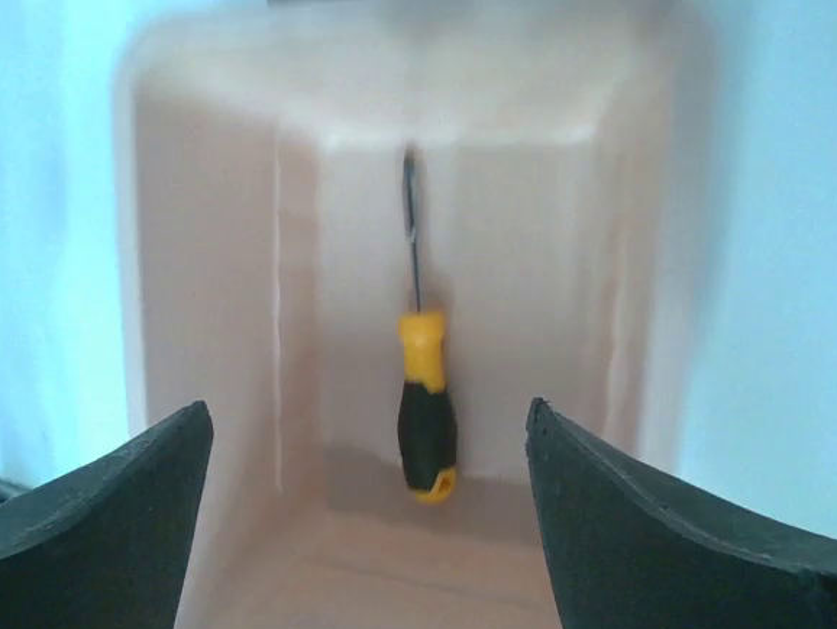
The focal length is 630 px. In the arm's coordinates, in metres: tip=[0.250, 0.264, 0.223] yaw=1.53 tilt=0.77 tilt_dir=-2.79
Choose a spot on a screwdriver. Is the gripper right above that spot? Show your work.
Screwdriver: at (426, 410)
Where the gripper would land: (502, 309)
Offset right in the picture ≈ -0.037 m
Offset up in the picture ≈ -0.056 m
Picture right, in the arm's axes = (cos(yaw), sin(yaw)) = (cos(1.53), sin(1.53)) = (0.041, 0.999)
Picture up, in the arm's axes = (-sin(yaw), cos(yaw)) = (-0.999, 0.041)
Move = offset right × picture right + offset up × picture up = -0.037 × (0.041, 0.999) + (-0.056) × (-0.999, 0.041) = (0.054, -0.039) m
Target = tip + move = (0.250, 0.264) + (0.054, -0.039) = (0.304, 0.225) m
Length of the move = √(0.054² + (-0.039)²) = 0.067 m
Lined up (within 0.02 m)? 0.067 ≥ 0.02, so no
